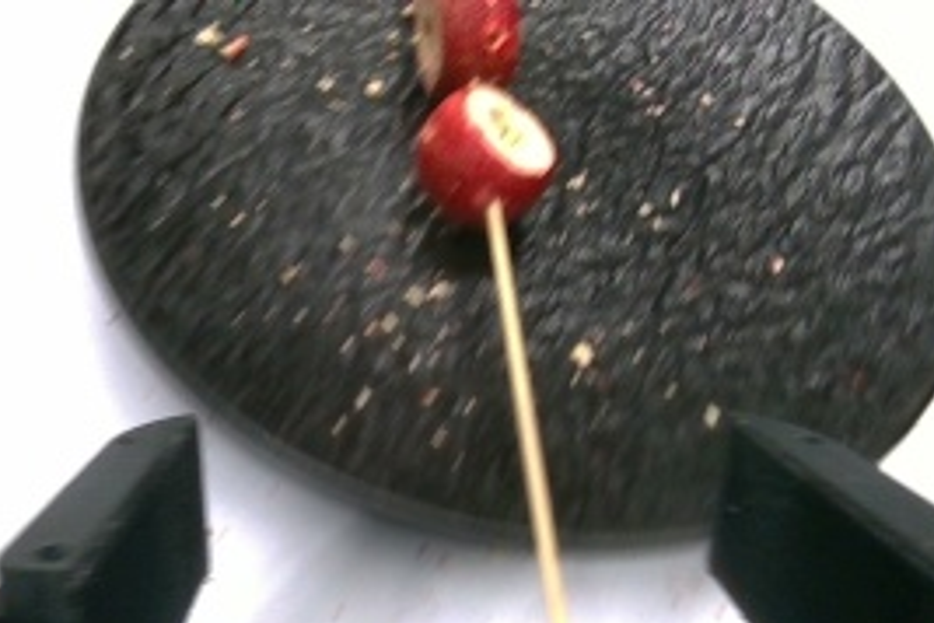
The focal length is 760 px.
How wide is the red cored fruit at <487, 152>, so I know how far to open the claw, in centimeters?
3.1 cm
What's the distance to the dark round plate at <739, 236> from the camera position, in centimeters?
18.6 cm
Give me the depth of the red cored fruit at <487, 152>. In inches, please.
6.7 in
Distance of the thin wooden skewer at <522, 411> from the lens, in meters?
0.152 m
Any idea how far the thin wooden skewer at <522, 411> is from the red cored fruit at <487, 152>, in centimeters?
6.1 cm
